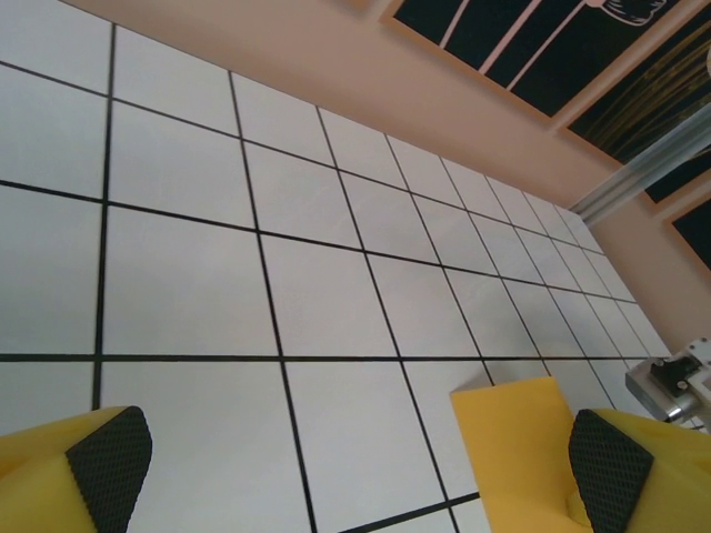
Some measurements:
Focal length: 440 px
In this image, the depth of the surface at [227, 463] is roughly 216 millimeters.
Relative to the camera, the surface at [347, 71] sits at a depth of 478 millimeters.
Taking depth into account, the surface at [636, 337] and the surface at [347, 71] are 553 millimeters apart.
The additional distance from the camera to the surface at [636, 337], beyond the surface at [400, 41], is 177 millimeters.
